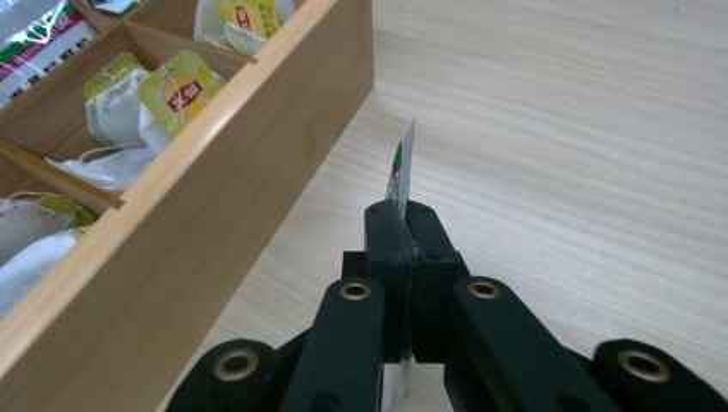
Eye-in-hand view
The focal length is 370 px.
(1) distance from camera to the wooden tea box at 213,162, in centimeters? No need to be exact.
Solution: 13 cm
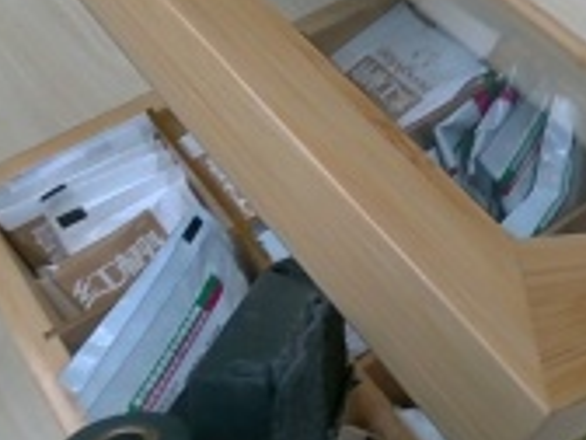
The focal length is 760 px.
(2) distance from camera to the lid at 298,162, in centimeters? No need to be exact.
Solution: 9 cm
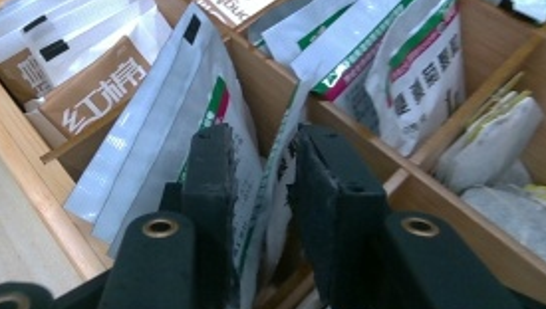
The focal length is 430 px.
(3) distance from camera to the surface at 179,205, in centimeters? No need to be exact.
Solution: 8 cm
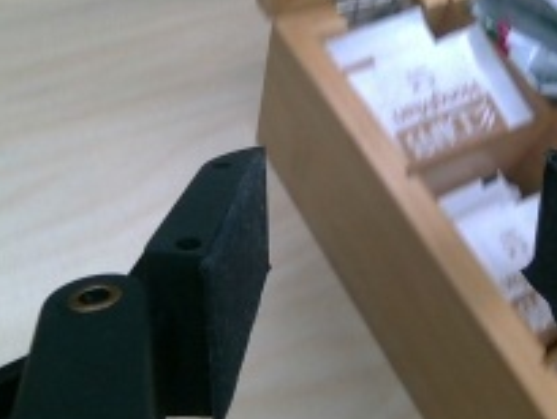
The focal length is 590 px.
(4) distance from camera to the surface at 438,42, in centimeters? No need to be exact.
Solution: 23 cm
